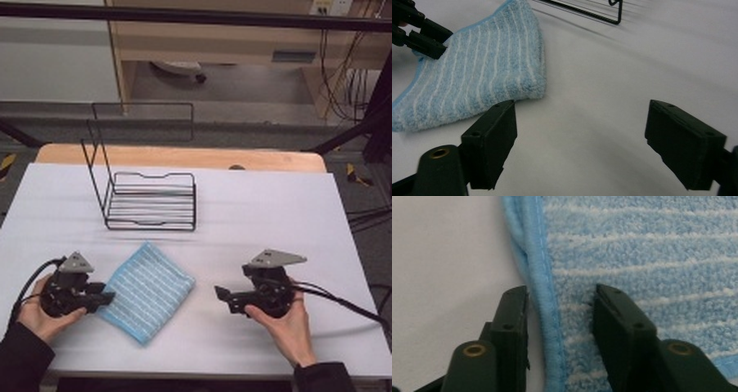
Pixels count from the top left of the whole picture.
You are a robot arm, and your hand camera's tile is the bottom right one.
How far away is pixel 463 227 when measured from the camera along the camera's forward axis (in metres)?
0.122

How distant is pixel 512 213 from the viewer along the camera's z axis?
11.2 centimetres

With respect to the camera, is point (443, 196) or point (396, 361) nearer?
point (396, 361)

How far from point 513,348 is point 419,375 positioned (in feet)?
0.169

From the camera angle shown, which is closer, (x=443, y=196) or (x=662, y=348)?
(x=662, y=348)

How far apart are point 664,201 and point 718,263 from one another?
3.8 cm

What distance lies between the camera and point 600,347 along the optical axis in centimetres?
9.1

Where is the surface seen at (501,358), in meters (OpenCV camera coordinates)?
(-0.017, 0.018, 0.071)

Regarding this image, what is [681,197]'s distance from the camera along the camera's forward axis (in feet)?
0.451

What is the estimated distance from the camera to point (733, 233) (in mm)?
138

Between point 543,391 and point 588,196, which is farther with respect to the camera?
point 588,196

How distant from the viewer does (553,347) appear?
9.5cm

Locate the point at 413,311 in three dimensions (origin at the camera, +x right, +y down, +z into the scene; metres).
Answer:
(-0.063, 0.007, 0.103)

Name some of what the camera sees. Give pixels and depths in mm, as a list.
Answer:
- cloth [666, 239]: 125 mm

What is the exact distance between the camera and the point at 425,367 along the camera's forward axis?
0.097 m

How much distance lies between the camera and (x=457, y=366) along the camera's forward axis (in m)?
0.060

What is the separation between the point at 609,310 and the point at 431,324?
0.072 metres
